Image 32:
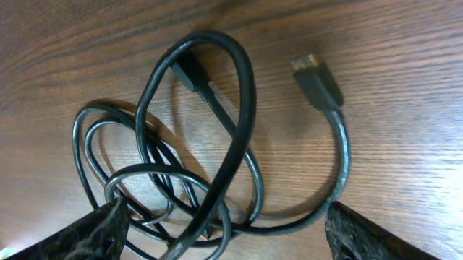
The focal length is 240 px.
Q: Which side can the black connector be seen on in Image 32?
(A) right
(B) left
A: A
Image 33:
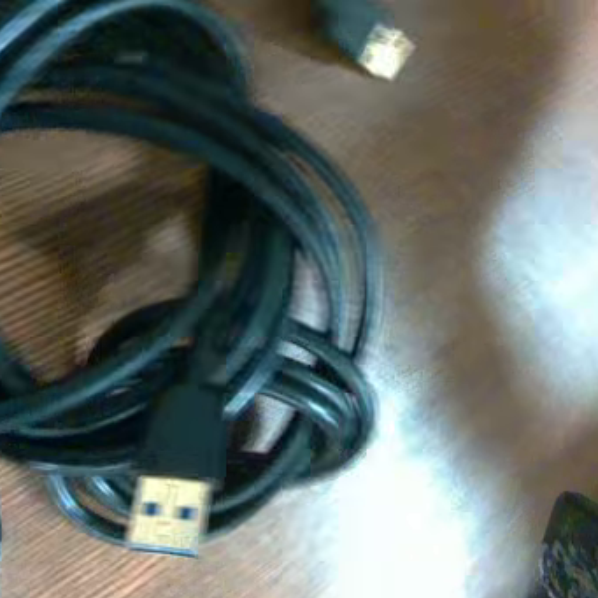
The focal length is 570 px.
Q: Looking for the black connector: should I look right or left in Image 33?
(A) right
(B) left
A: B
